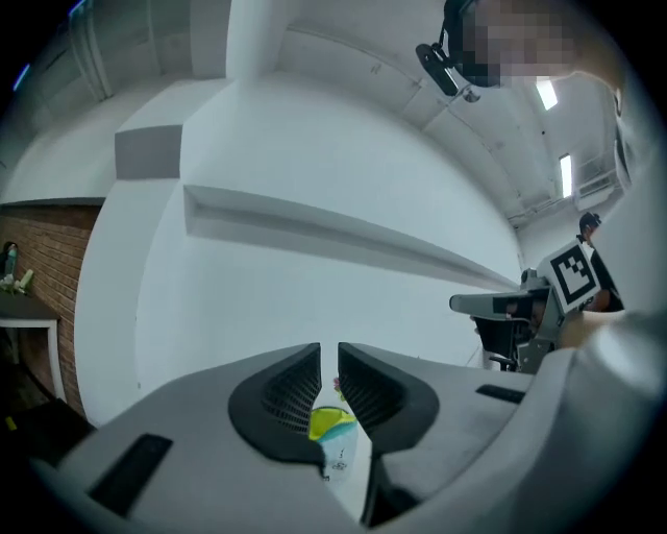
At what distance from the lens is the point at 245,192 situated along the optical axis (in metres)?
0.517

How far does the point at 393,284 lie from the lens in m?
0.859

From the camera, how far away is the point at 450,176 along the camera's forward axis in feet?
4.265

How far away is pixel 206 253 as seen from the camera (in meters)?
0.555

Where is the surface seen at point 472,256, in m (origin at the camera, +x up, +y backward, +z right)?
(0.085, -1.043, 1.152)

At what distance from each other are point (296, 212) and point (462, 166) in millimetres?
2641

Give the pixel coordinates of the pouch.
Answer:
(331, 426)

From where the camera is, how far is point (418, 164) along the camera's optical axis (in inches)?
41.61

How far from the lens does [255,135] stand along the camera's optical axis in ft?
1.932

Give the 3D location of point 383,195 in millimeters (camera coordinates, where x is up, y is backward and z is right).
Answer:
(376, -771, 267)

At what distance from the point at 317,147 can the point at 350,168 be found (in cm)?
20.6

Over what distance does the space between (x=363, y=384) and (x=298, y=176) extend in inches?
28.39

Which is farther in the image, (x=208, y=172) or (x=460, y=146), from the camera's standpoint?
(x=460, y=146)

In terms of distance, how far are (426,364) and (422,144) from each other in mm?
2004

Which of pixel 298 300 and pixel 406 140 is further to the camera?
pixel 406 140

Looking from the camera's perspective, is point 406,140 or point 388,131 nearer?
point 388,131

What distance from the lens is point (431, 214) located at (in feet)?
2.997

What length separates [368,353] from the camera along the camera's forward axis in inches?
3.51
